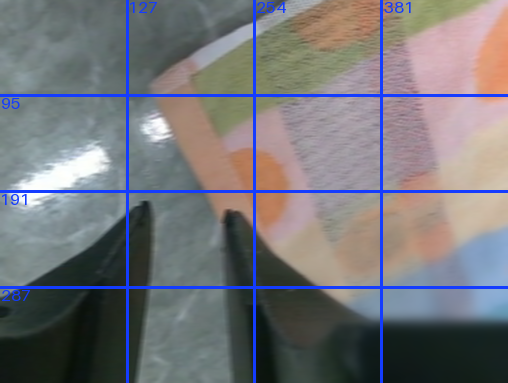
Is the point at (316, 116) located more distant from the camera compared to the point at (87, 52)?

yes

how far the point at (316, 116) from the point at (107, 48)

9.1 cm

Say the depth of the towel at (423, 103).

23.4 cm

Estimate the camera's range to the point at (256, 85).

20.7 cm

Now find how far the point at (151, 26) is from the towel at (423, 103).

12.4 cm

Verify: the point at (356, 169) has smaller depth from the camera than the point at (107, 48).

no

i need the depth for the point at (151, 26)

18.4 cm

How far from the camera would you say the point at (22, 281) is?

21.7 cm

